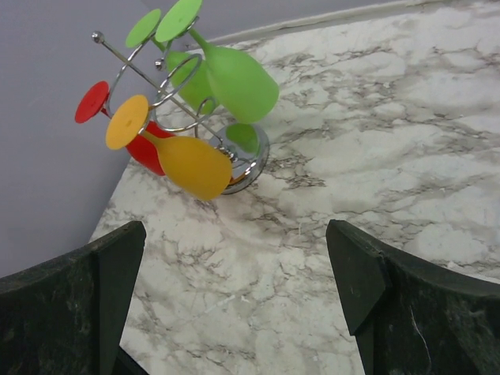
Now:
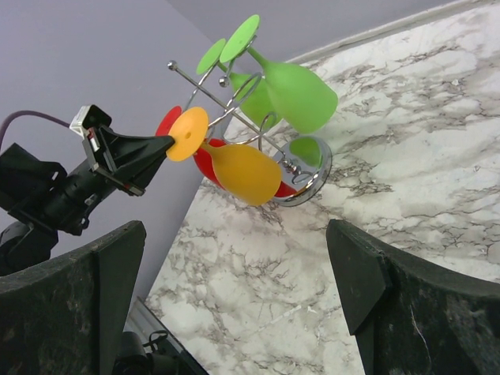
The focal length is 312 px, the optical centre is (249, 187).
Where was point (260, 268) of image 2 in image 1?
[193, 256]
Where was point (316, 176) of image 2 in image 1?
[253, 165]
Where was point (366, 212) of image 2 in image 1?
[300, 205]
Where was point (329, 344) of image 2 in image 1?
[261, 332]
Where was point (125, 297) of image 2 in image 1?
on the gripper
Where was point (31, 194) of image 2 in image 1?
moved
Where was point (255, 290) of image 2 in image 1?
[188, 278]
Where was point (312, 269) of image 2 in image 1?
[246, 259]
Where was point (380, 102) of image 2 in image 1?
[317, 94]
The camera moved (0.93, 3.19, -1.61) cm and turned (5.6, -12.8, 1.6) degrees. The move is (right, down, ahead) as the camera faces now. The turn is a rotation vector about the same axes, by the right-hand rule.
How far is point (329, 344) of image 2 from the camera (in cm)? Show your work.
Match in image 1: (261, 332)
Lens distortion: small
Without the rotation = (261, 332) rotated by (-5.6, 12.8, -1.6) degrees = (340, 376)
Parallax in y = 376 - 344 = 32 px
Pixels from centre = 376 - 187 = 189 px
Depth = (focal length * move down - pixels from centre * move ahead) / parallax = (312 * 3.19 - 189 * (-1.61)) / 32 = (995.28 - (-304.29)) / 32 = 1299.57 / 32 = 40.6 cm
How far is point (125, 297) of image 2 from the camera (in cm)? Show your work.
Match in image 1: it moves with the camera, so can't triangulate
Estimated depth ~ 12.4 cm
